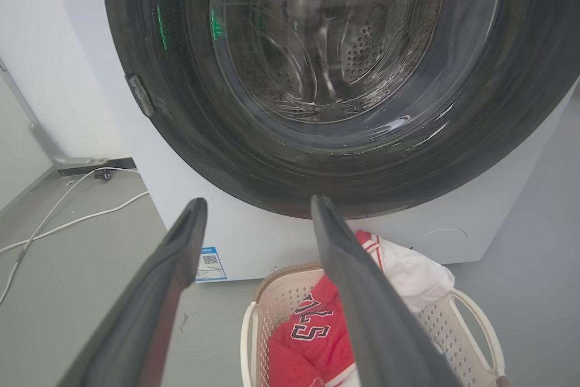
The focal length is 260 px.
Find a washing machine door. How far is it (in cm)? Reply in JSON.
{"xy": [360, 161], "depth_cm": 35.3}
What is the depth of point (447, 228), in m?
0.470
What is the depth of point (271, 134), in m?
0.364
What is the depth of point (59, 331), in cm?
55.9
